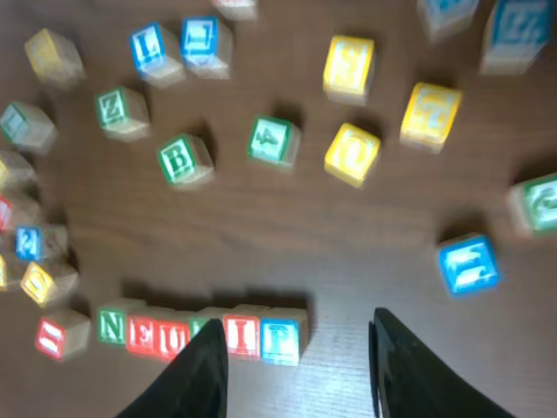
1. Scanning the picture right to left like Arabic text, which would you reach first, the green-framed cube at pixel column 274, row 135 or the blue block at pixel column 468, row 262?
the blue block
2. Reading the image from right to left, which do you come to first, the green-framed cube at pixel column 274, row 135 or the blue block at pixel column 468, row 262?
the blue block
